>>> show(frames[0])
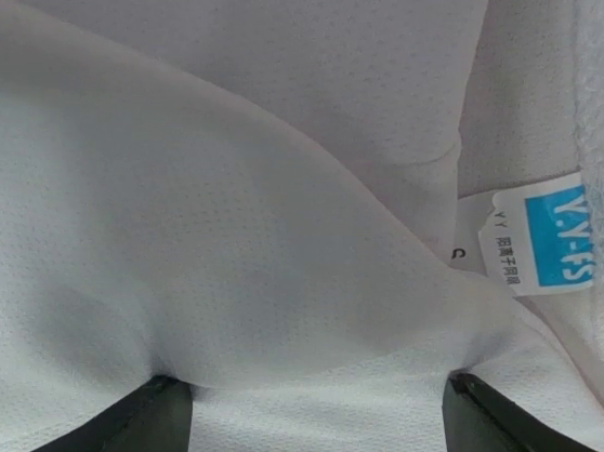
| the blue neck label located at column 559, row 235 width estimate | 2.0 cm |
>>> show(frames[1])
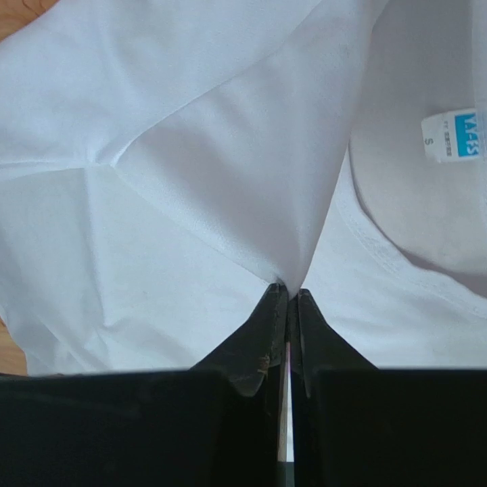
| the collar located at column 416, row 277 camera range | 26.5 cm |
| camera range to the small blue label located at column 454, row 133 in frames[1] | 21.9 cm |
